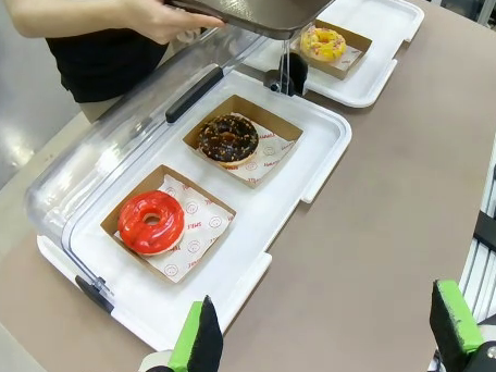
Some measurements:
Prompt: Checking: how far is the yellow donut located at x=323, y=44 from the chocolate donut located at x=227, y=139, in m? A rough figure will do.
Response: Looks like 0.32 m.

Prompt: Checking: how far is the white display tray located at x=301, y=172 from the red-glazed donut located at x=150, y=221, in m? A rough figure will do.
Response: Looks like 0.24 m.

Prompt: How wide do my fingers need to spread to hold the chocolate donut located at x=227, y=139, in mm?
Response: Around 96 mm, I'd say.

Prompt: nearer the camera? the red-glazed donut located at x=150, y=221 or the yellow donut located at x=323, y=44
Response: Closer: the red-glazed donut

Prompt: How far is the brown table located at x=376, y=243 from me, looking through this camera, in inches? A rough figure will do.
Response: It's 22 in away.

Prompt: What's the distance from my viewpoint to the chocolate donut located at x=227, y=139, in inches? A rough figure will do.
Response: I'd estimate 23 in.

